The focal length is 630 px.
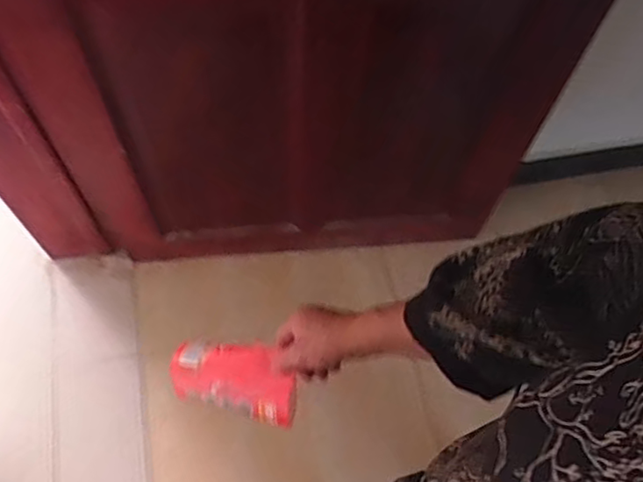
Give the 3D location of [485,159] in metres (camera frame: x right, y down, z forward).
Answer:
(0.430, -0.215, 1.650)

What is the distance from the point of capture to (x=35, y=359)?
1.379 m

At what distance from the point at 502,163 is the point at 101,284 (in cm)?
106.1

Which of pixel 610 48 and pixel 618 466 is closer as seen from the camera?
pixel 618 466

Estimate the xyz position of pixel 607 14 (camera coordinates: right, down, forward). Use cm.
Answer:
(51.8, -41.1, 114.1)

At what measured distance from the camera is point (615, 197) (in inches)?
77.11

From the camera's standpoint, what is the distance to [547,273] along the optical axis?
46.2 cm

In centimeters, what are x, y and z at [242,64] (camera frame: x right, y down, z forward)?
(-14.2, -31.8, 113.3)

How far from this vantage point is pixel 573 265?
0.451 m

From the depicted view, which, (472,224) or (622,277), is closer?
(622,277)

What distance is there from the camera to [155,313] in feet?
4.772

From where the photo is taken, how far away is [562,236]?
0.467 metres

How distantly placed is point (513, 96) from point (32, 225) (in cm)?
108.5

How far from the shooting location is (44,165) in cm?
113.1

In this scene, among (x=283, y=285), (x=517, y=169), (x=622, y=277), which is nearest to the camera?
(x=622, y=277)

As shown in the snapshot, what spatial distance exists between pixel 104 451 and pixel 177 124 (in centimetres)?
72.7

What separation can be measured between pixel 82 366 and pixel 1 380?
6.59 inches

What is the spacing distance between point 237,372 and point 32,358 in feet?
2.877

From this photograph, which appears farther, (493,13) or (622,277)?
(493,13)

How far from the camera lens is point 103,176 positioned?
1170 millimetres

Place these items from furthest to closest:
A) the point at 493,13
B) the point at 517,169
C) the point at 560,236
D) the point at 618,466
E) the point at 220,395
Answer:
the point at 517,169 > the point at 493,13 > the point at 220,395 > the point at 560,236 > the point at 618,466

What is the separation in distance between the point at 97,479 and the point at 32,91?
84.7 centimetres

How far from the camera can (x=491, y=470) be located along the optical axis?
1.036 feet
